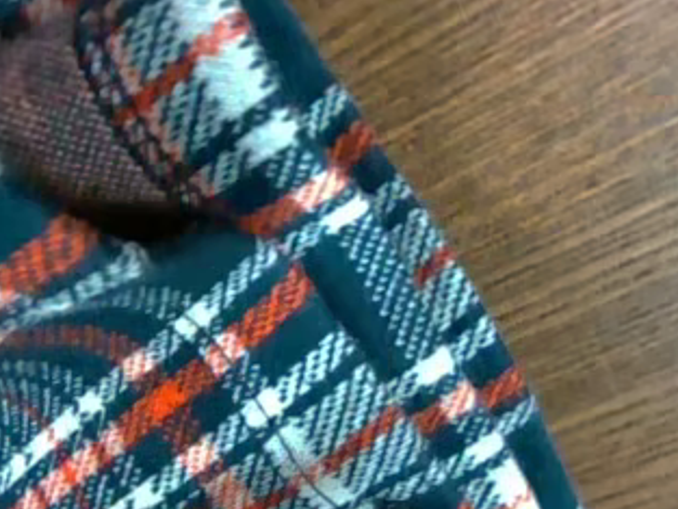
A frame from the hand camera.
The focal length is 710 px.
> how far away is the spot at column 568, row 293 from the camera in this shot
103 mm.
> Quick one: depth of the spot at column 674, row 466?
109 mm.
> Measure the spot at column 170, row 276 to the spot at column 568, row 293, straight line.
57 mm.
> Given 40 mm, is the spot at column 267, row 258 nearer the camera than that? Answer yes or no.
No.
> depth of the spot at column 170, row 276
95 mm.
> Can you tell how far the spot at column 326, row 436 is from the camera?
95 mm.
